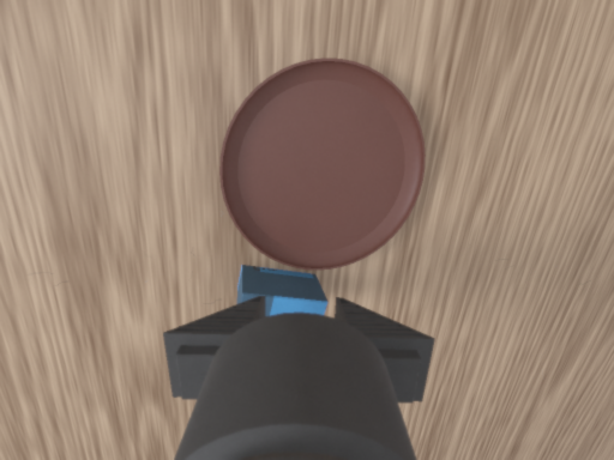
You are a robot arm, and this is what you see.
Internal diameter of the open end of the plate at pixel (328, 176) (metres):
0.129
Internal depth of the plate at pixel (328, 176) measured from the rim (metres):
0.008
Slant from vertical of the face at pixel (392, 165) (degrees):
90
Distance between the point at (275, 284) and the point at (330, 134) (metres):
0.101
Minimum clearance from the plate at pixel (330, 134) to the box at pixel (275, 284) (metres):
0.007
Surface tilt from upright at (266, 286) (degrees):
0
